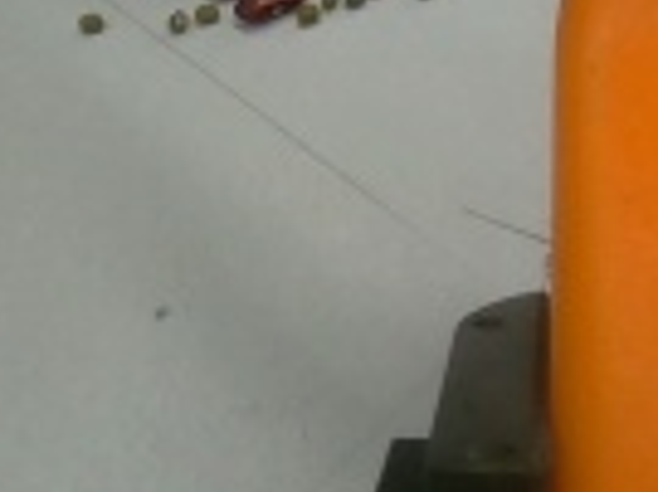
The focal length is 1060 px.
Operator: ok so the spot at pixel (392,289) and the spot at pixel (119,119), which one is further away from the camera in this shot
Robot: spot at pixel (119,119)
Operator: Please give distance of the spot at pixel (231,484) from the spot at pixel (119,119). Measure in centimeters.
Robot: 9.4
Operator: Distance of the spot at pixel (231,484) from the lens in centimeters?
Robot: 19.6
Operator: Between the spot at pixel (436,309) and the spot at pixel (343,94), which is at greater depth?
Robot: spot at pixel (343,94)
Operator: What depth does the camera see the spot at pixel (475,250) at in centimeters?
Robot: 21.6
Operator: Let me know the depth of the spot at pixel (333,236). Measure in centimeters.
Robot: 22.4
